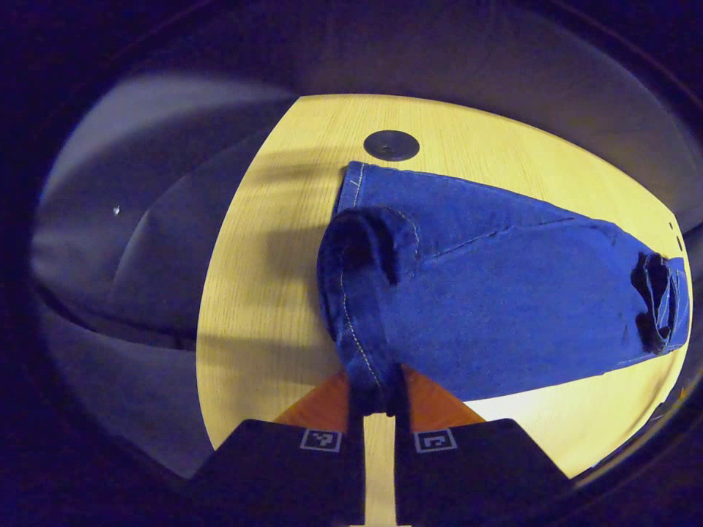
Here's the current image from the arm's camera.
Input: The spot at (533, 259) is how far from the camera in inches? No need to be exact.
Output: 6 inches
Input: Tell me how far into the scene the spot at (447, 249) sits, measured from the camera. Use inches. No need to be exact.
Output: 6 inches
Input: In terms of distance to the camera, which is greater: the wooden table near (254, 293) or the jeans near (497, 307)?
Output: the wooden table
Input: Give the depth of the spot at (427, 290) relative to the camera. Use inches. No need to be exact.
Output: 6 inches
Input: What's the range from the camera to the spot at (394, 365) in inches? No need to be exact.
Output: 5 inches
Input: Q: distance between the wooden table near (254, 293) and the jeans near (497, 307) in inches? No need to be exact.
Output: 7 inches
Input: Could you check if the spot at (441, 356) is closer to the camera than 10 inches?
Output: yes
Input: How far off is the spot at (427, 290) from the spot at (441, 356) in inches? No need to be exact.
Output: 2 inches
